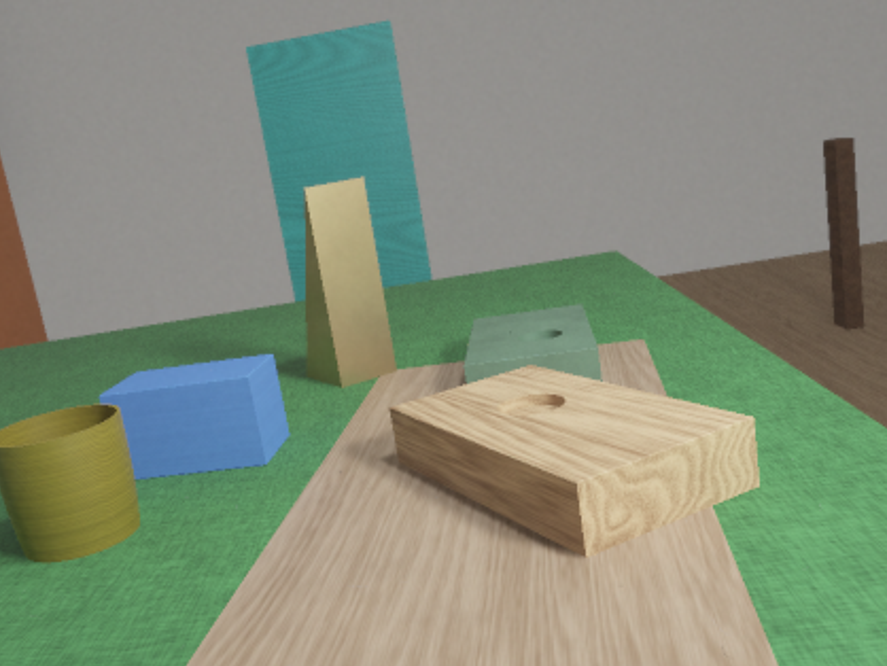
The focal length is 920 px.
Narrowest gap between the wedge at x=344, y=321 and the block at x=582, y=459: 230 millimetres
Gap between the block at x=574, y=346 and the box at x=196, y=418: 148 millimetres
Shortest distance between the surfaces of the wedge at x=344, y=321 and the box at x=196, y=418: 131 millimetres
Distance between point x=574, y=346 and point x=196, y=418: 303 millimetres
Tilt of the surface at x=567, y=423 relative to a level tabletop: 0°
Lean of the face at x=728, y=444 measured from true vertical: 0°
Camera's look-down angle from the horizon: 12°
